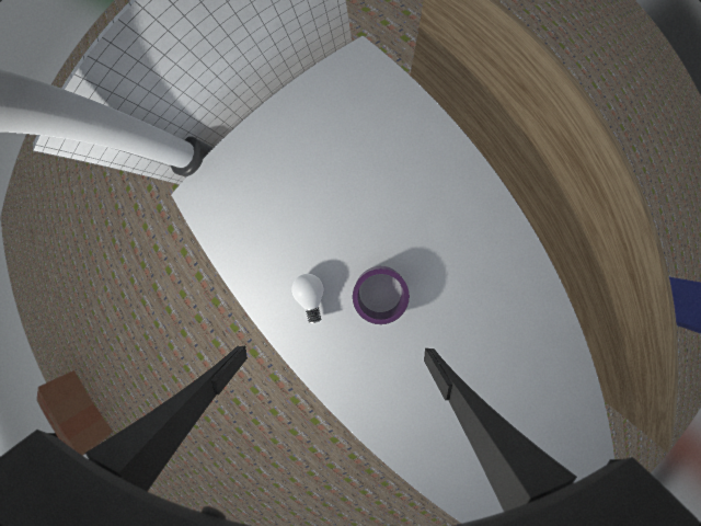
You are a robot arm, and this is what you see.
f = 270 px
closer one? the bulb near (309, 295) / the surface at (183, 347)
The bulb near (309, 295), by the look of it.

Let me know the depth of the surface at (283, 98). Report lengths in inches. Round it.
Looks like 19 inches.

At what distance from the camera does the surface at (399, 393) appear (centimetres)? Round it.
Somewhere near 50 centimetres.

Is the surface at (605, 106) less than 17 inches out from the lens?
No

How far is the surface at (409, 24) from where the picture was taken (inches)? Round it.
Around 43 inches.

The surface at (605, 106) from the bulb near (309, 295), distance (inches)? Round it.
Looks like 83 inches.

